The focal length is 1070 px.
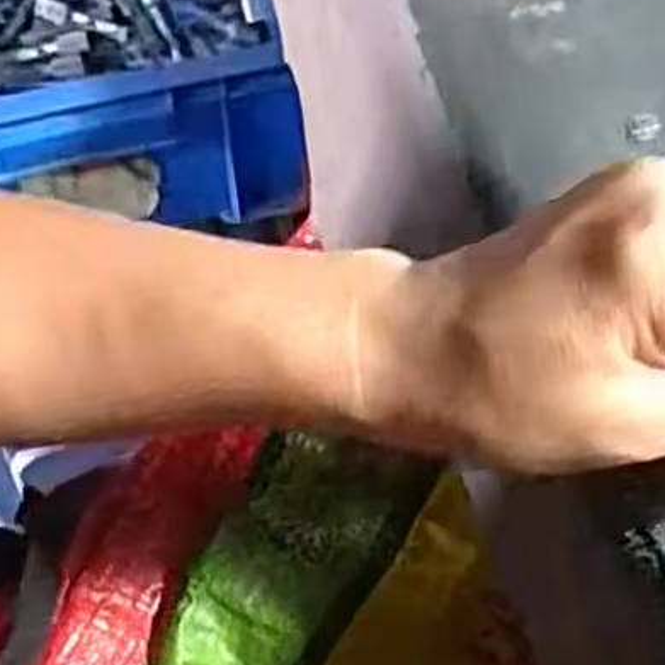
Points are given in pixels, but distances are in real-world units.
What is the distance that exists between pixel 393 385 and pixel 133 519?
20.7 cm

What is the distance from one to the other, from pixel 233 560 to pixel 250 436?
5.3cm

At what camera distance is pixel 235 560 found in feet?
1.43

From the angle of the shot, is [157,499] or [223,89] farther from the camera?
[223,89]

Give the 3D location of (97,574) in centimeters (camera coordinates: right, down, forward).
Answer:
(-9.4, 9.8, 42.8)

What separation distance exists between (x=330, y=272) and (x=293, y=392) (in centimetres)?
3.5

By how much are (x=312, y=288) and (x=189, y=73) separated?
33.9 cm

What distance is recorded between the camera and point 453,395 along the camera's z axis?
25.9 cm

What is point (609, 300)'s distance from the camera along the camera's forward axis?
0.24 metres

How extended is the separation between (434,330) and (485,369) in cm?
1.8

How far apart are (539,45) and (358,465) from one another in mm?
179

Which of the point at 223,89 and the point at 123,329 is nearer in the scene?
the point at 123,329

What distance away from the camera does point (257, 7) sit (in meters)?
0.75

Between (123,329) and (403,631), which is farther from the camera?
(403,631)

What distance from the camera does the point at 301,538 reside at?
1.443 feet

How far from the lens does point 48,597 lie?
1.368 ft

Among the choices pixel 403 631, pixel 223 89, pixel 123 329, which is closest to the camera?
pixel 123 329

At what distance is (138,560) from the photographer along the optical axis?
0.43 meters

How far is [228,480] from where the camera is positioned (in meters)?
0.45

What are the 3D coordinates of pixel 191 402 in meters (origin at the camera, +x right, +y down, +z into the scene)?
(-0.038, 0.019, 0.290)

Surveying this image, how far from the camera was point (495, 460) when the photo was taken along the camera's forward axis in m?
0.27

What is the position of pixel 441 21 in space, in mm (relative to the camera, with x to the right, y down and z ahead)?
(39, -110, 395)

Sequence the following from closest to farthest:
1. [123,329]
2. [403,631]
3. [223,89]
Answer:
[123,329], [403,631], [223,89]
